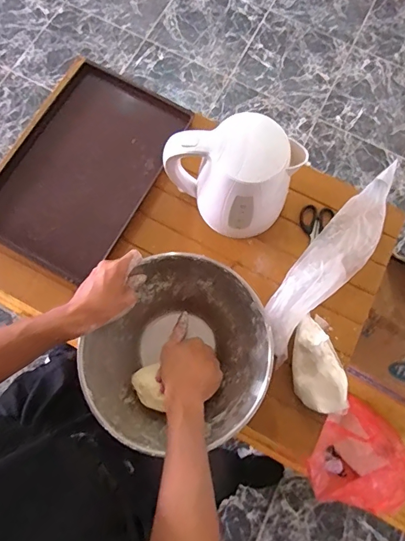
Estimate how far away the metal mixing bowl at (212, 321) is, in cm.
61.6
